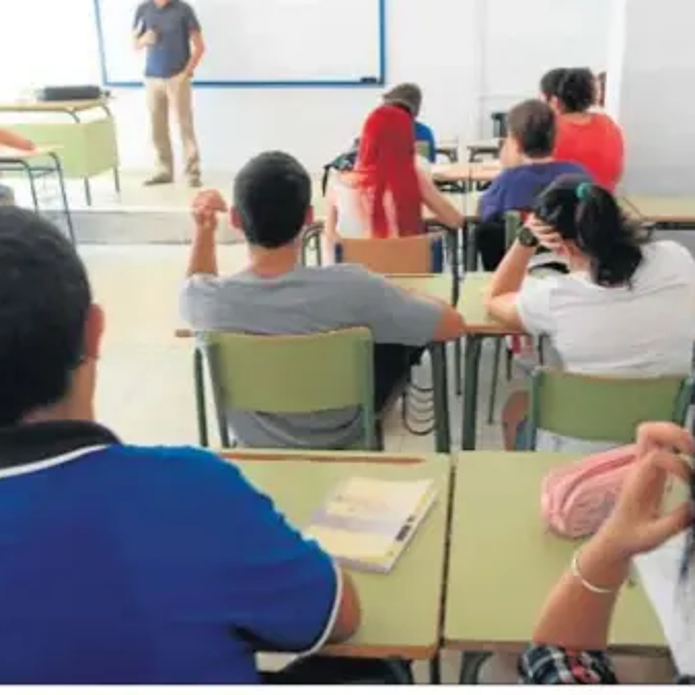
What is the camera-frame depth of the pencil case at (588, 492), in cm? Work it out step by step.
Edge pixels: (620, 446), (577, 539)
Real span parallel to the image plane ≈ 16.3 cm
Apparent span = √((620 − 577)² + (539 − 446)²) = 102 px
Focal length ≈ 930 px
Distance = focal length × real span / apparent span = 930 × 16.3 / 102 = 148.6 cm
